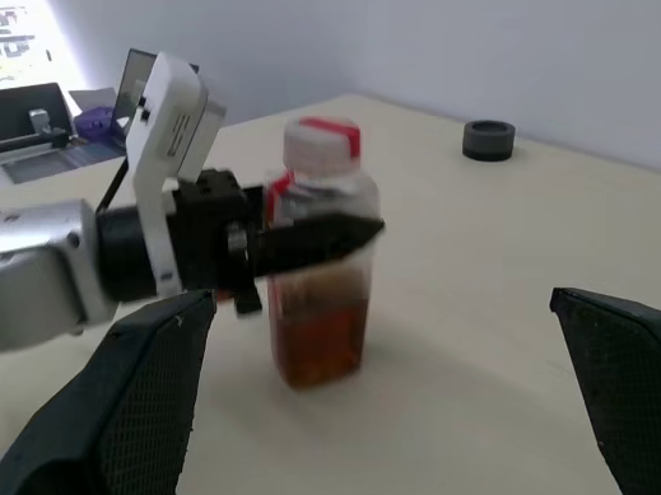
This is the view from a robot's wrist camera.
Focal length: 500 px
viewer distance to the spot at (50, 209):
219 mm
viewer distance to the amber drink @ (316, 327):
268 mm
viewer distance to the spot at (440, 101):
734 mm
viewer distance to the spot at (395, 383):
296 mm
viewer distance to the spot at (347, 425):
270 mm
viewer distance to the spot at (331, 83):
849 mm
